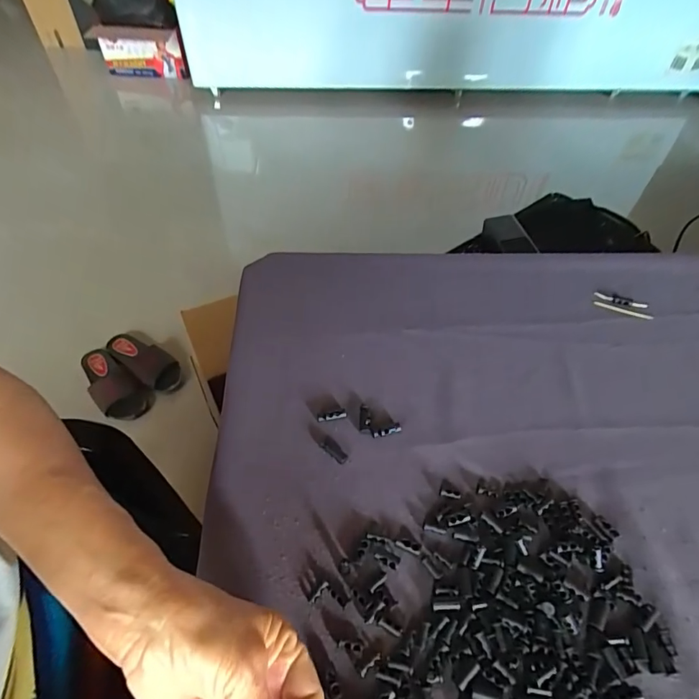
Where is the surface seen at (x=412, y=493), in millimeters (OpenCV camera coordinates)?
(48, 111, 342)

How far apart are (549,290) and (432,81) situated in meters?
2.296

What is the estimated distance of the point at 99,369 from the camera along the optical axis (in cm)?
103.7

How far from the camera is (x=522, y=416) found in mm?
392

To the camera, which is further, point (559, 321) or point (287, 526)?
point (559, 321)

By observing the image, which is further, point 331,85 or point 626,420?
point 331,85

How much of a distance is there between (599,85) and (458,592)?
276.0cm

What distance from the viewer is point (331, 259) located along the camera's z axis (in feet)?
1.657

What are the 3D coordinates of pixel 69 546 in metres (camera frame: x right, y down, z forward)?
(-0.154, 0.108, 0.245)

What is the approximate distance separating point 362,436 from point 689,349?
350mm

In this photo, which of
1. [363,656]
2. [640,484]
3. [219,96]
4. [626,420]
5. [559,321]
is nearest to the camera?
[363,656]

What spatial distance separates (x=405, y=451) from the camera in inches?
14.37

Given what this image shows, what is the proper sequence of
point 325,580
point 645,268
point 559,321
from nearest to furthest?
point 325,580
point 559,321
point 645,268

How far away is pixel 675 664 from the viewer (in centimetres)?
27.8

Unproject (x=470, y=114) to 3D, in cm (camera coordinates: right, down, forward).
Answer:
(60.0, -116.3, 219.9)

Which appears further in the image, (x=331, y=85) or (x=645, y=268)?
(x=331, y=85)

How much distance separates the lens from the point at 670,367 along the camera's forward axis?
0.432 meters

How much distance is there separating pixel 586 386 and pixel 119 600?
399mm

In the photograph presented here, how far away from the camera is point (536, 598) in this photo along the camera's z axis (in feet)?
0.972

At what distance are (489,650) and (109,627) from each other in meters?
0.220

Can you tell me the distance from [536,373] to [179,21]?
7.687 feet

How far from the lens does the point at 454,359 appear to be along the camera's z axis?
1.414 ft

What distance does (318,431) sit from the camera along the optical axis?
0.372m
